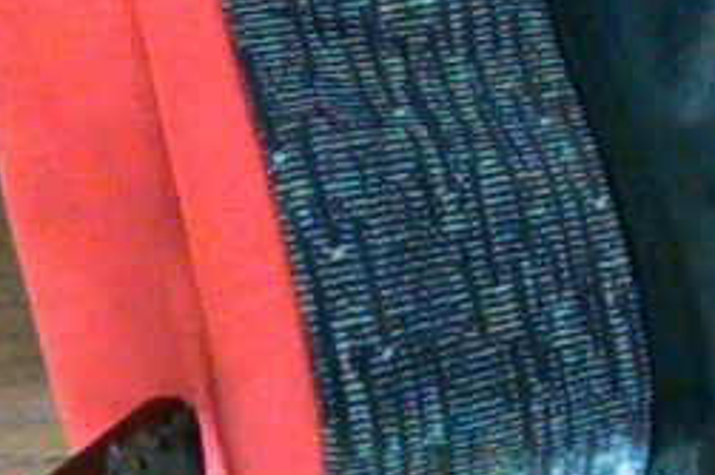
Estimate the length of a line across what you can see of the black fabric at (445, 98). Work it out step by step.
Physical size ≈ 3.3 cm
Edges: (263, 136), (564, 74)
Apparent size = √((564 - 263)² + (136 - 74)²) = 307 px
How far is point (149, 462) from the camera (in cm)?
8.1
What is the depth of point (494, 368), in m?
0.09
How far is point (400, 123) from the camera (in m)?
0.09
